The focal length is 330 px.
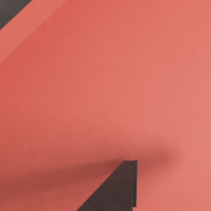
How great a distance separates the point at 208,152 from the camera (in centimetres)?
17.1

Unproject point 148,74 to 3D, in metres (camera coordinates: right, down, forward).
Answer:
(0.021, -0.015, 0.160)

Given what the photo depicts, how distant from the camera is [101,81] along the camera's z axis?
154 mm

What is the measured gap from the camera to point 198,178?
17.0 cm

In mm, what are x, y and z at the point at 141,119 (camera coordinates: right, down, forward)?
(18, 7, 160)

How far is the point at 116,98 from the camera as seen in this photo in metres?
0.156

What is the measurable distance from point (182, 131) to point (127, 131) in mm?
30

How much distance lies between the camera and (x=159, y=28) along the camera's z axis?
16.1 centimetres

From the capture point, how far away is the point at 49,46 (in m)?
0.147

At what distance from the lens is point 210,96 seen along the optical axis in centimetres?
17.0

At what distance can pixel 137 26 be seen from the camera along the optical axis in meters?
0.158

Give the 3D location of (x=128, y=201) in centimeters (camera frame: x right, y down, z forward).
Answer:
(0.8, 3.4, 11.7)

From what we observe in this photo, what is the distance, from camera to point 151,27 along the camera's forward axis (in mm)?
160
